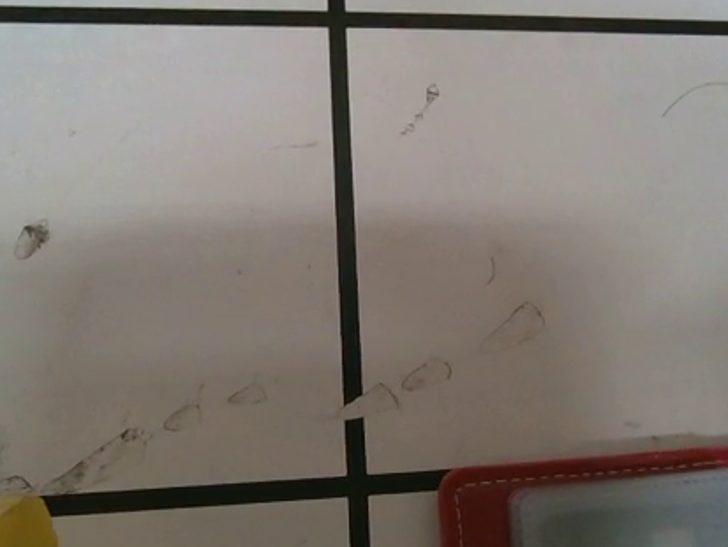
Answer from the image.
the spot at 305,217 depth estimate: 146 millimeters.
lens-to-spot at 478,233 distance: 149 millimeters.
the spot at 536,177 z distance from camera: 153 millimeters.
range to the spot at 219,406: 137 millimeters.
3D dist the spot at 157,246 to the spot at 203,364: 26 millimeters.
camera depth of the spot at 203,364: 139 millimeters.
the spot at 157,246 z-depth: 142 millimeters.
